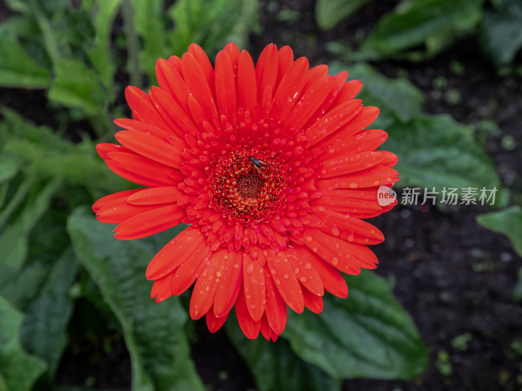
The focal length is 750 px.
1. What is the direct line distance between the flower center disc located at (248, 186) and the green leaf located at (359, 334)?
8.8 centimetres
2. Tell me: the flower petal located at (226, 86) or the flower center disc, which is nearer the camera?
the flower petal
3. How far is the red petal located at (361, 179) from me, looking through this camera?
23.5 centimetres
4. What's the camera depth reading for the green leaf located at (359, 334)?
31.7 centimetres
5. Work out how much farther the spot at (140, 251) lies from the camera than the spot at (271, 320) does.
7.1 centimetres
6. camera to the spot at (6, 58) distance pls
33.7 centimetres
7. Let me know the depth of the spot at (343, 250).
22.8 centimetres
